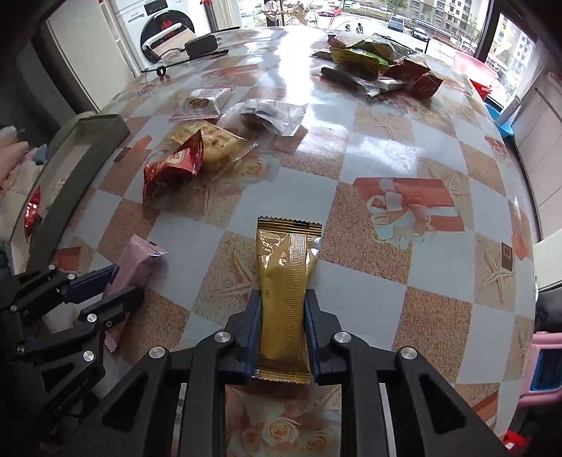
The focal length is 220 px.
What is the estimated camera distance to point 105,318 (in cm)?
9.6

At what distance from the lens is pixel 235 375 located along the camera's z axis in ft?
0.215

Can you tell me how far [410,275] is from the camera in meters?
0.129

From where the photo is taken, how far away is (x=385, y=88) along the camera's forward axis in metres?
0.192

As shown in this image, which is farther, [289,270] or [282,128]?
[282,128]

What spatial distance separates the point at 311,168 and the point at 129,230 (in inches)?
6.65

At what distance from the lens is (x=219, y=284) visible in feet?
0.451

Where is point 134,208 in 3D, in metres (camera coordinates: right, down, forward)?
(-0.141, -0.030, 0.168)

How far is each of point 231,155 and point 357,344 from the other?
159 mm

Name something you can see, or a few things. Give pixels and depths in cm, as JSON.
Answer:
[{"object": "gold snack bar", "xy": [286, 299], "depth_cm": 11.3}]

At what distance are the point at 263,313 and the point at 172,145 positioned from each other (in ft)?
0.637

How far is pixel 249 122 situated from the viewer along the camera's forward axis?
0.177 metres

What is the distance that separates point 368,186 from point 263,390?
6.37 inches

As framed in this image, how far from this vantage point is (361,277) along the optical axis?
13.2 cm

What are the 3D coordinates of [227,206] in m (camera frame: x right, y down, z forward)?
(-0.042, -0.026, 0.158)

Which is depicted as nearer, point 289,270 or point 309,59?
point 289,270

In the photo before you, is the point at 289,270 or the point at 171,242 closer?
the point at 289,270

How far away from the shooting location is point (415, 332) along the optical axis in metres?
0.115
